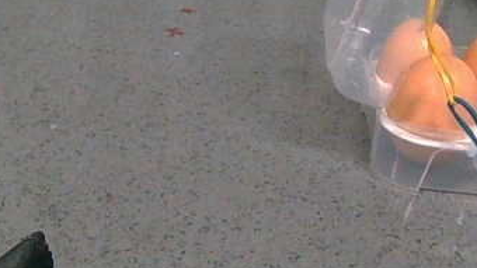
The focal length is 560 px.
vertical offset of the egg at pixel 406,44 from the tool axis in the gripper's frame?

down by 2.9 cm

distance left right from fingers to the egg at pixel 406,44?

right by 7.9 cm

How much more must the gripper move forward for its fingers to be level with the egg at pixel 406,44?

roughly 18.5 cm

